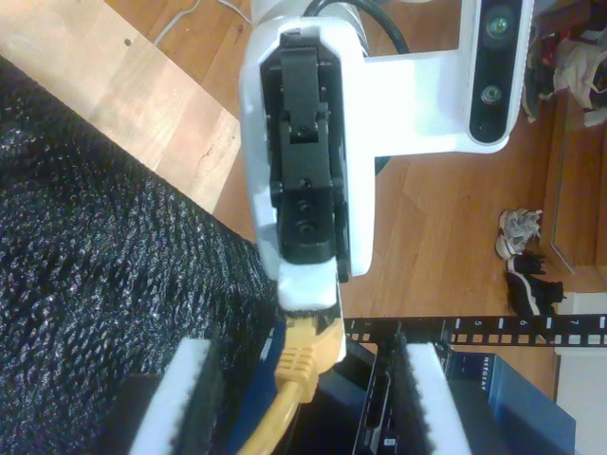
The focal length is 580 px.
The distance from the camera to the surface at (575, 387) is 2.6 meters.
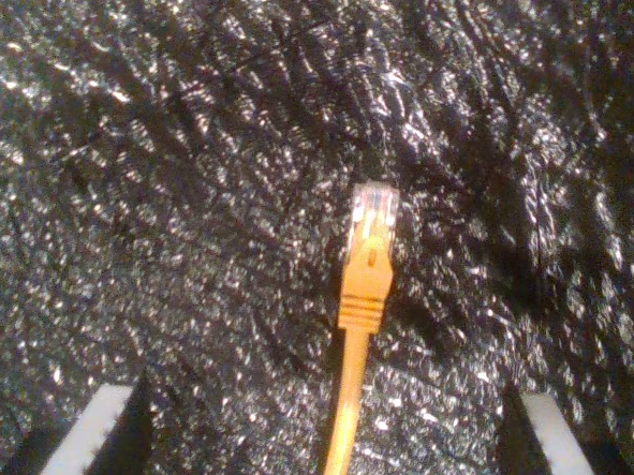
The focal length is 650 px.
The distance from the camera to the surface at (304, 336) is 0.2 meters.
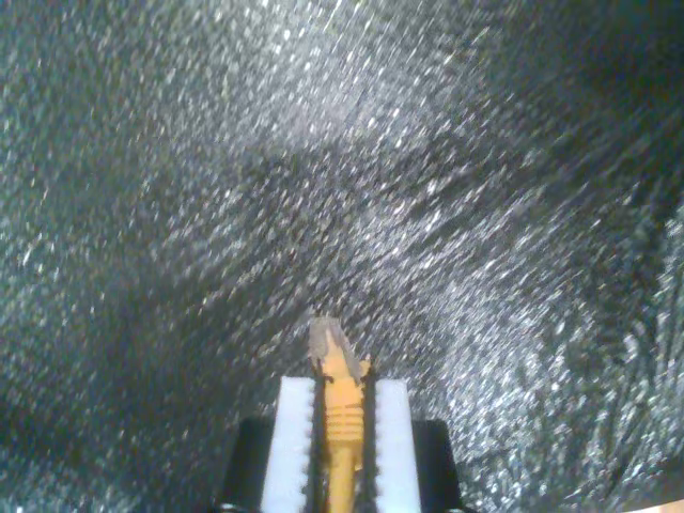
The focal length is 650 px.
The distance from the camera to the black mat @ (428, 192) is 0.3 meters.
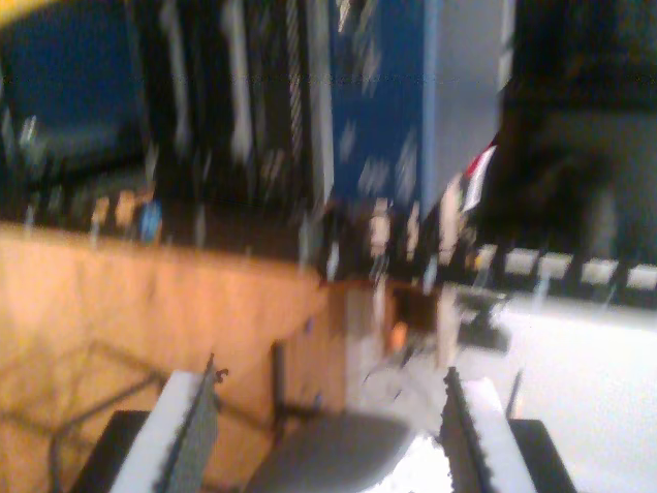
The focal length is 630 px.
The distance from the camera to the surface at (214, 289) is 1.5 meters.
